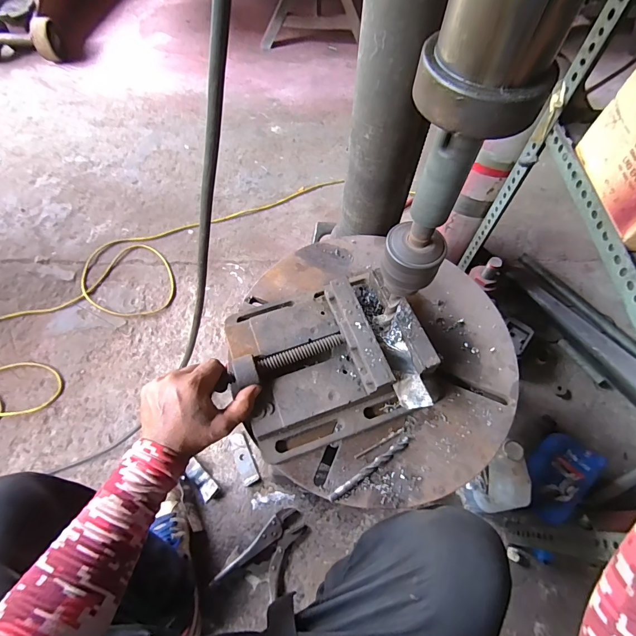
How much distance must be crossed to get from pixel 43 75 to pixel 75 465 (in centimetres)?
158.1

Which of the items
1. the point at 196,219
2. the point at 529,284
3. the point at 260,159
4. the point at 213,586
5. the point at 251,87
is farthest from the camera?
the point at 251,87

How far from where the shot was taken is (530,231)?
1.19 m

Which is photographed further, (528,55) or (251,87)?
(251,87)

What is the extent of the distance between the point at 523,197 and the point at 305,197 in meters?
0.72

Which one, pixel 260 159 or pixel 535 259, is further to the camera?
pixel 260 159

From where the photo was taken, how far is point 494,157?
0.72 m

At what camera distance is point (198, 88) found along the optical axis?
1.47 metres

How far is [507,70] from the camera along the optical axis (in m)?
0.17

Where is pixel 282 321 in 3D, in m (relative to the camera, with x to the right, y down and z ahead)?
(-0.047, 0.005, 0.491)

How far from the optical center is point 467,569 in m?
0.35

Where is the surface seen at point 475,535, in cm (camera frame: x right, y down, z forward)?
(15.8, 21.8, 37.3)

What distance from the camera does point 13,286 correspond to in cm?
103.5

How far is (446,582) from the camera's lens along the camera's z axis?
1.155 feet

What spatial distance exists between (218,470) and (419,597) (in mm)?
569

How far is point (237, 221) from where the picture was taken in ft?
3.77

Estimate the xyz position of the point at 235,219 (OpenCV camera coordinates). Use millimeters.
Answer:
(-255, -305, 1152)

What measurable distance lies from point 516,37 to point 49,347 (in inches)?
44.43

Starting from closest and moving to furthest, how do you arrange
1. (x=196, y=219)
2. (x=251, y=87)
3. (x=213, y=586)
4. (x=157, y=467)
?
(x=157, y=467)
(x=213, y=586)
(x=196, y=219)
(x=251, y=87)

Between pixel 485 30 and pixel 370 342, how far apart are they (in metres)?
0.32

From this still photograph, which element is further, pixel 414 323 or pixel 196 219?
pixel 196 219

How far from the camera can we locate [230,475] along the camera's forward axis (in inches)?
32.30

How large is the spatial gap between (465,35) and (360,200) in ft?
1.31
